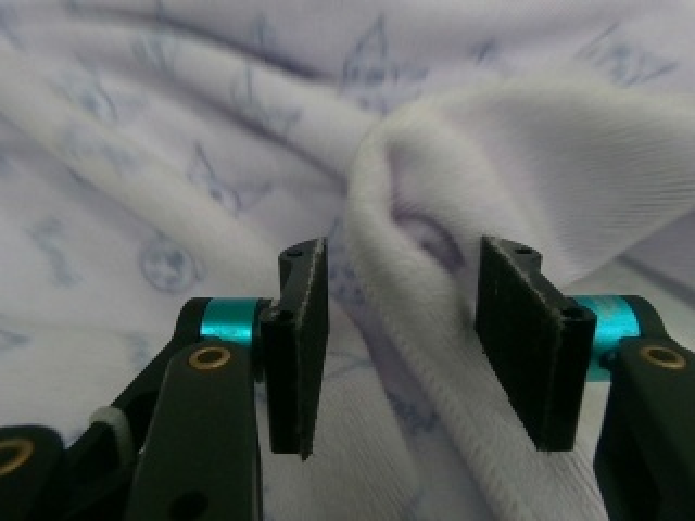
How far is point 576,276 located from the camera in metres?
0.13

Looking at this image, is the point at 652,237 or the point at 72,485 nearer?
the point at 72,485

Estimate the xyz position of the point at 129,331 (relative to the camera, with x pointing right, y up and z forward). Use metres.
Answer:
(-0.056, -0.018, 0.121)

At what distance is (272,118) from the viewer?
0.527ft

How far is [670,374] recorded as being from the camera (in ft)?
0.21

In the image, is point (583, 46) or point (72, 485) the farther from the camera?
point (583, 46)

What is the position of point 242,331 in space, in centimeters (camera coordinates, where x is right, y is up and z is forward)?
(-1.7, -1.2, 7.7)

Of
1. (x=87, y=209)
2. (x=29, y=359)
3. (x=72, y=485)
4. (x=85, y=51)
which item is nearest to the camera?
(x=72, y=485)

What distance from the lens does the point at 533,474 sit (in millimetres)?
89

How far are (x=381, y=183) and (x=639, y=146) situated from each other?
63 millimetres

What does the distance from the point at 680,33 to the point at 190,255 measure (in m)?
0.21

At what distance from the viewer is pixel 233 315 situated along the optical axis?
80 millimetres

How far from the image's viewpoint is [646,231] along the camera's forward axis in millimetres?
118

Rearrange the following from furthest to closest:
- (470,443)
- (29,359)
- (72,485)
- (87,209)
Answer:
(87,209), (29,359), (470,443), (72,485)

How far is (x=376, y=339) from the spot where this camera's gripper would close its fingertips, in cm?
1.5

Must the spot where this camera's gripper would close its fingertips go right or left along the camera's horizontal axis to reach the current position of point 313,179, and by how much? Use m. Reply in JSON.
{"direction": "left", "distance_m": 0.022}

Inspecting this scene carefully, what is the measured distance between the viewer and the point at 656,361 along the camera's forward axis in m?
0.07

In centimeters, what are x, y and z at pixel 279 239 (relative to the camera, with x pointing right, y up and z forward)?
(-2.1, 0.6, 14.5)

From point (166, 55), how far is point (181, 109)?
0.073ft

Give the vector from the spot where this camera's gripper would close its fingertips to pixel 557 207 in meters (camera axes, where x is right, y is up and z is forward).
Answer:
(0.047, 0.021, 0.017)

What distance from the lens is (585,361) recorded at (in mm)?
70

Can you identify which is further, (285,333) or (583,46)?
(583,46)

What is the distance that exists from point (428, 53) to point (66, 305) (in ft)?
0.47

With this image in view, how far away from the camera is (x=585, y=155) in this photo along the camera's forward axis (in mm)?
122

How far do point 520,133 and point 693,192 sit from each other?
45 mm

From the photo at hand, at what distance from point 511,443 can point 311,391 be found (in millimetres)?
41

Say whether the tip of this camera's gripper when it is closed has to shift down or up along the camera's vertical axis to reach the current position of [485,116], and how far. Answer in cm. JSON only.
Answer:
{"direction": "up", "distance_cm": 4.8}
